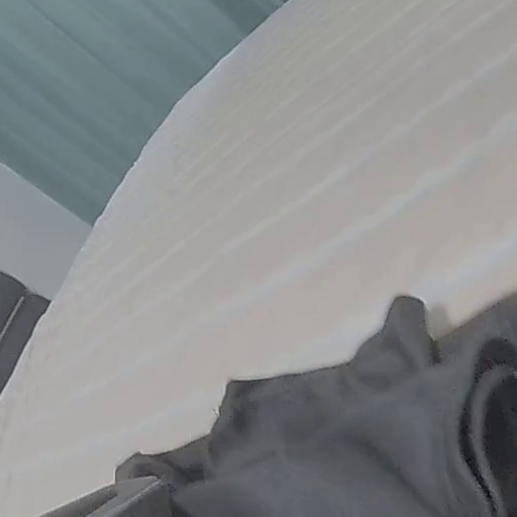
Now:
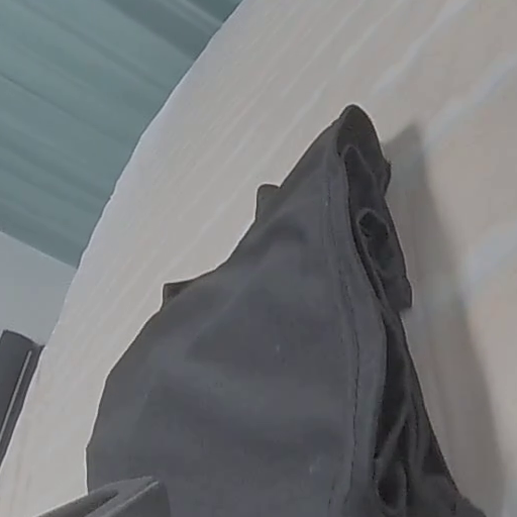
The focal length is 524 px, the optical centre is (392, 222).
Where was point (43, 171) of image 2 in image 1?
[67, 118]
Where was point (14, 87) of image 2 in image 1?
[52, 28]
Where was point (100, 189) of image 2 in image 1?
[122, 147]
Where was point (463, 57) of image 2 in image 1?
out of view
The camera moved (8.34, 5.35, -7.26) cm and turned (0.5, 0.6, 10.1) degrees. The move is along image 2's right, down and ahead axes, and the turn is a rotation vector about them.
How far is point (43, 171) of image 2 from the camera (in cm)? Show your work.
Match in image 1: (67, 118)
Lens distortion: too large to triangulate
Estimated depth ~ 204.6 cm
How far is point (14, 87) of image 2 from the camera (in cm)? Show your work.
Match in image 1: (52, 28)
Lens distortion: too large to triangulate
Estimated depth ~ 173.9 cm
